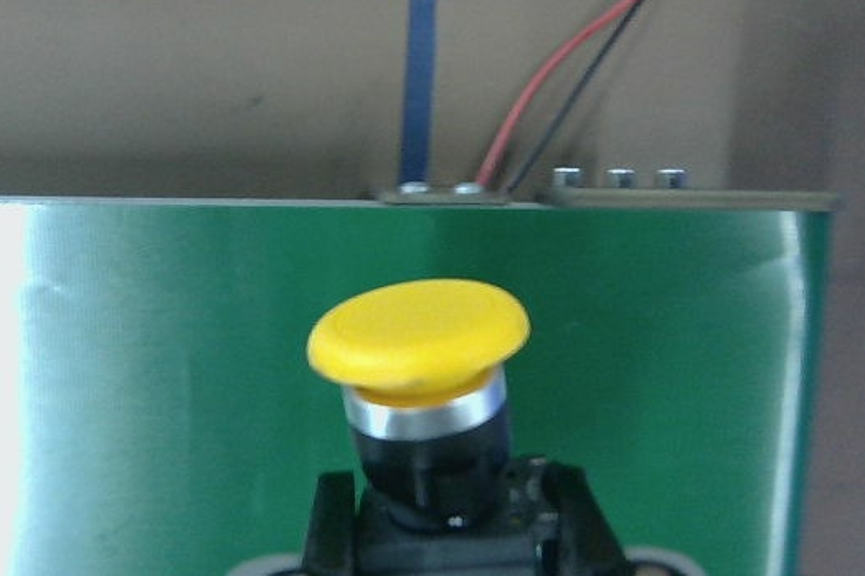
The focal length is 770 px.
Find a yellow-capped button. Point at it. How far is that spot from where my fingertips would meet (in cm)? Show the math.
Where the fingertips would meet: at (447, 517), depth ≈ 16.0 cm
Yellow-capped button: at (415, 344), depth ≈ 14.4 cm
Ahead = object depth - fingertip depth = 14.4 - 16.0 = -1.6 cm
Right of the fingertips ≈ -0.7 cm
Down from the fingertips ≈ -3.8 cm
Straight-line distance = sqrt(ahead^2 + right^2 + down^2) = sqrt((-1.6)^2 + (-0.7)^2 + (-3.8)^2) = 4.2 cm
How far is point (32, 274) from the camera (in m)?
0.199
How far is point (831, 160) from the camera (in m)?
0.277
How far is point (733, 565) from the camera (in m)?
0.217
